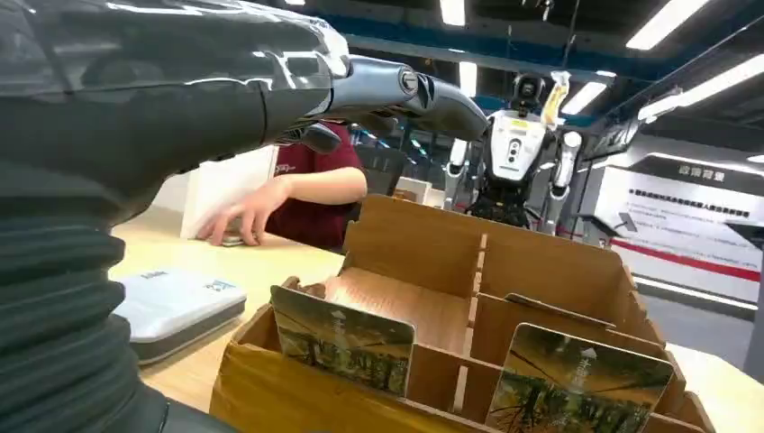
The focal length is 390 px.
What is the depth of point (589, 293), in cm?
27.0
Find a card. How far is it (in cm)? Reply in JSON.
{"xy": [579, 385], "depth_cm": 13.7}
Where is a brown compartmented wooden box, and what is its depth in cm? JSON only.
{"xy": [436, 262], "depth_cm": 28.9}
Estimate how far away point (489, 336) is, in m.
0.217
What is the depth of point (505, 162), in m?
1.991
